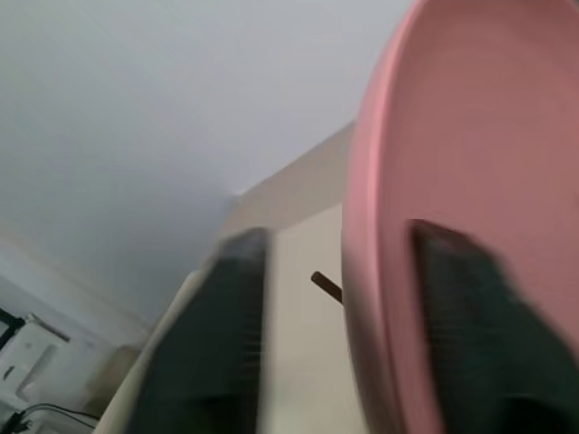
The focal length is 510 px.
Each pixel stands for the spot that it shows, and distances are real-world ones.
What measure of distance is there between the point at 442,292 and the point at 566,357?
0.061 feet

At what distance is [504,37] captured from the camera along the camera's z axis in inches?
5.68

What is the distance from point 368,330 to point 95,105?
2.998 ft

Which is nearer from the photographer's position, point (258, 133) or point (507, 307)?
point (507, 307)

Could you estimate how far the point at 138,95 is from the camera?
0.848 metres

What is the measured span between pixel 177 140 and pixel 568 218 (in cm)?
80.4

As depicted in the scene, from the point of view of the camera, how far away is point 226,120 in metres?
0.834

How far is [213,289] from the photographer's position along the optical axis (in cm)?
8.0

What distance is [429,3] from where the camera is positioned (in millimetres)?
111

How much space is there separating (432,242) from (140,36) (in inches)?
30.53

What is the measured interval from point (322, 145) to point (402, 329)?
0.731 m

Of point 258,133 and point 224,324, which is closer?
point 224,324

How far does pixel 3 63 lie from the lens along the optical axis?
88.9 cm

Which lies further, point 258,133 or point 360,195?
point 258,133

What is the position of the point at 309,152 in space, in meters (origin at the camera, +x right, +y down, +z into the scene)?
(0.033, -0.104, 0.820)

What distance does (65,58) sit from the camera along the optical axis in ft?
2.738

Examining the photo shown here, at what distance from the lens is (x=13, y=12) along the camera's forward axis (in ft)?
2.636

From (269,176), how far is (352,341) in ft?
2.737

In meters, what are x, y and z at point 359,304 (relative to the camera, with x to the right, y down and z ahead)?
(0.011, 0.014, 0.080)

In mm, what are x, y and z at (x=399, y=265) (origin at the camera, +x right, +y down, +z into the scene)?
(20, 9, 92)

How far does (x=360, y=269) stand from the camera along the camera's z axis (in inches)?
3.18
